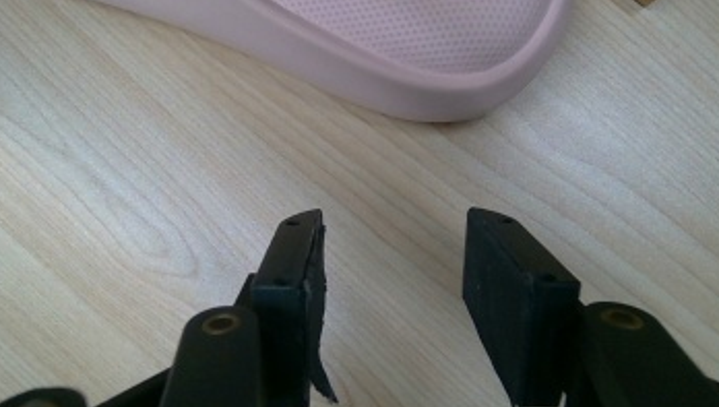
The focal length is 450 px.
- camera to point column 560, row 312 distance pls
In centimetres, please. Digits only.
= 7.3
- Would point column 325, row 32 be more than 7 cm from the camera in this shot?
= yep
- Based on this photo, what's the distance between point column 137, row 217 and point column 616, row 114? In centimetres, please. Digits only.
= 18.4
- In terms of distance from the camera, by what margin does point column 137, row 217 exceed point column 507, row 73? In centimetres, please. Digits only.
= 2.6
